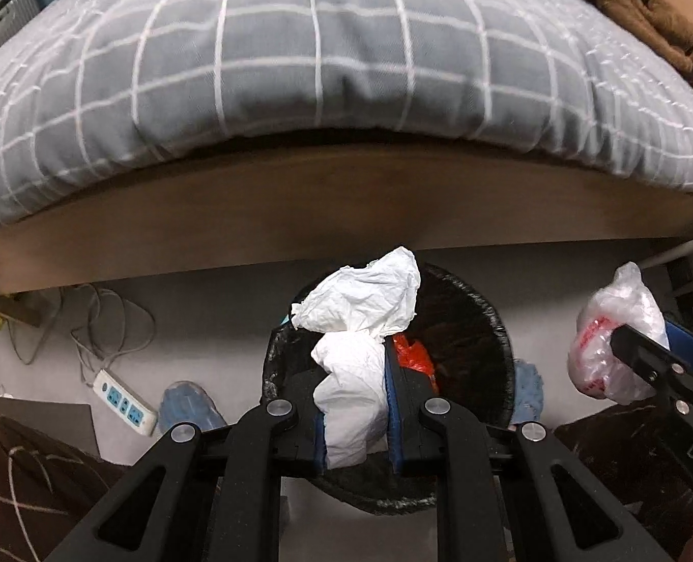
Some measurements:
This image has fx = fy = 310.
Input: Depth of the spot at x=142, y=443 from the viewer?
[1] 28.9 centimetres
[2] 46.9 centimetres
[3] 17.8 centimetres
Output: 2
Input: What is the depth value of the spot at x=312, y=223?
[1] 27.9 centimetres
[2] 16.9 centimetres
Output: 1
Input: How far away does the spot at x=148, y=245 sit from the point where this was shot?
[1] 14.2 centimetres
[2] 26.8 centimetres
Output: 2
